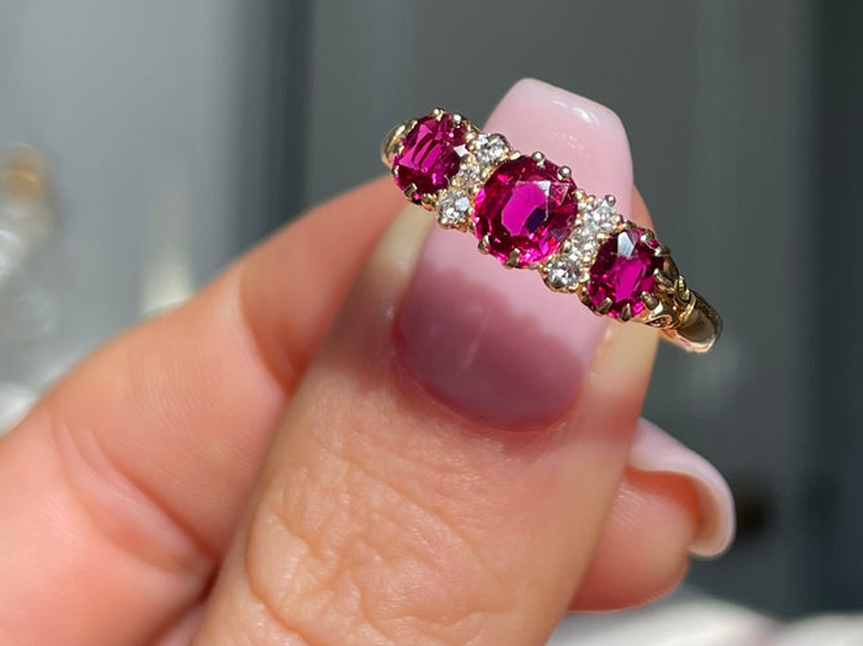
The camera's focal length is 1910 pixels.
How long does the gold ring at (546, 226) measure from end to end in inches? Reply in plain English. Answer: Physically, the gold ring at (546, 226) is about 0.8 inches in length.
